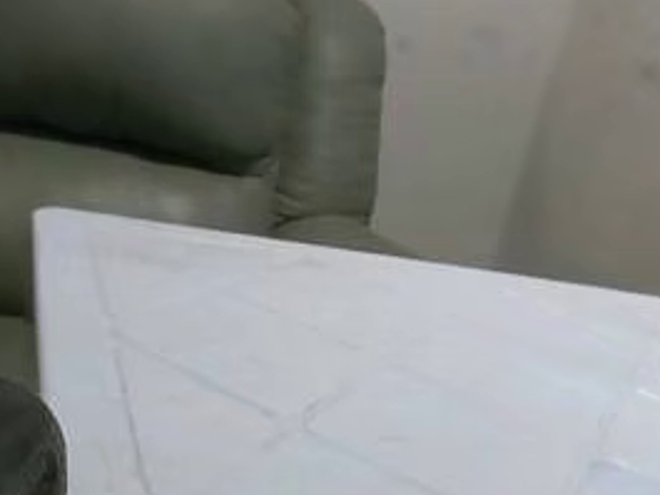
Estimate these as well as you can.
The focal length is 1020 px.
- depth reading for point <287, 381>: 45.8 centimeters.
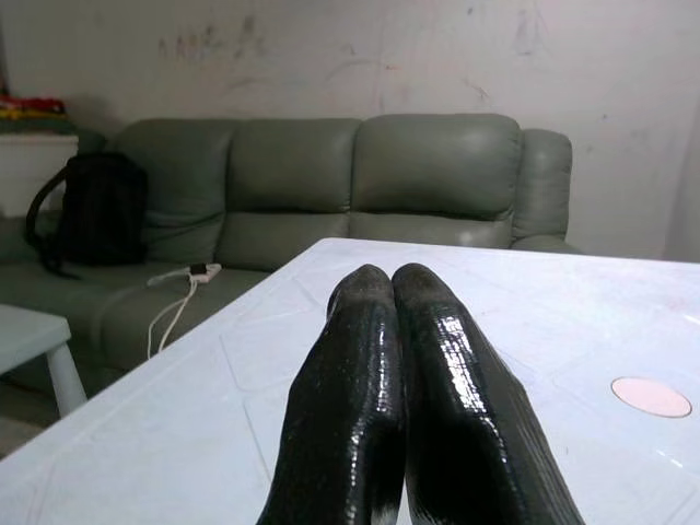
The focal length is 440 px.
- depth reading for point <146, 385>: 32.8 centimeters.
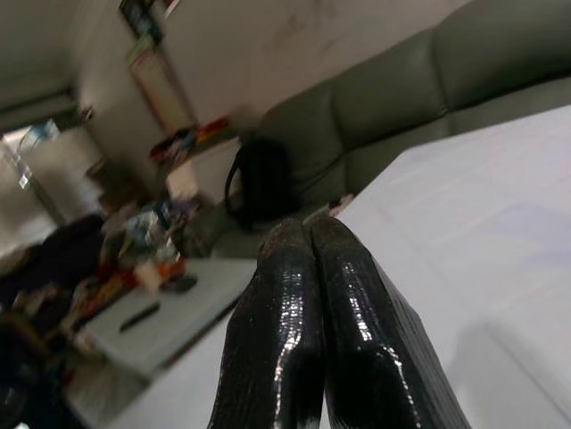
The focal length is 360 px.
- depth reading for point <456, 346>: 21.3 centimeters.
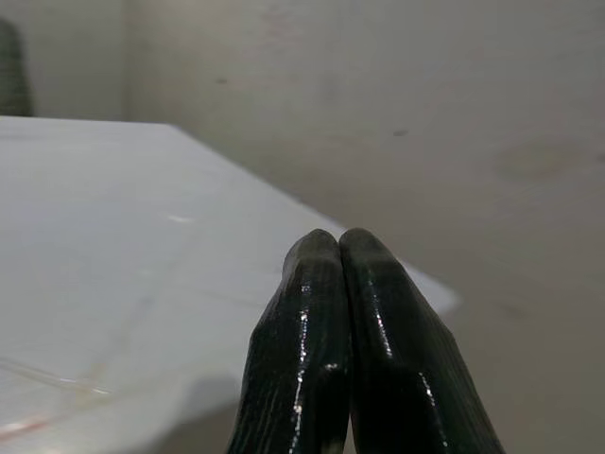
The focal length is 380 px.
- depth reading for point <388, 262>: 7.5 centimeters.
